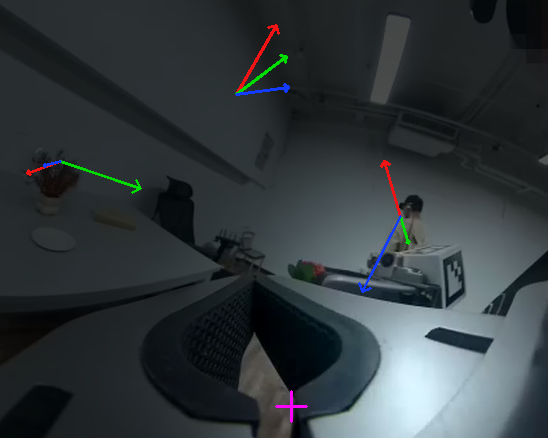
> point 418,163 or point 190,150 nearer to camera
point 190,150
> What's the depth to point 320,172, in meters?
3.2
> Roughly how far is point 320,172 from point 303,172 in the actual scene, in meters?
0.3
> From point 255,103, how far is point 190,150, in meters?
1.1
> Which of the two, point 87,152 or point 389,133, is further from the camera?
point 389,133
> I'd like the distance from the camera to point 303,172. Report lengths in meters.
3.3
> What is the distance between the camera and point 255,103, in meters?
2.1
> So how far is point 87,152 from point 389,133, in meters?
3.6
